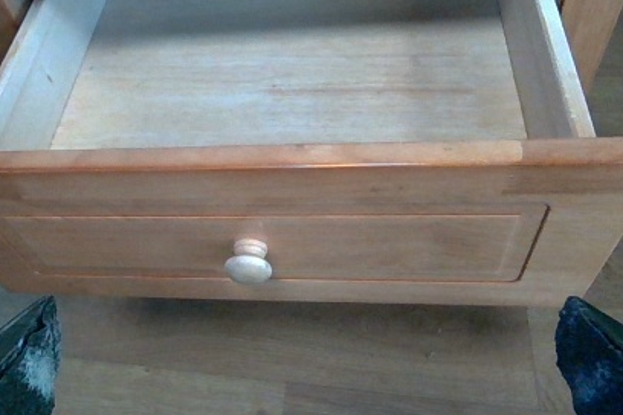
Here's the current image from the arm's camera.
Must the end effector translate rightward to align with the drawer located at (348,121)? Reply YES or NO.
YES
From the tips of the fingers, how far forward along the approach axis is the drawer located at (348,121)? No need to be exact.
Approximately 304mm.
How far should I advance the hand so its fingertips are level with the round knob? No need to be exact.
Roughly 174mm.
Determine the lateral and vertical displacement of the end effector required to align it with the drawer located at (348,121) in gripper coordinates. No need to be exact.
You'd move 61mm right and 107mm down.
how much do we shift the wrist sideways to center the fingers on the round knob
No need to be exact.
8mm left or so.
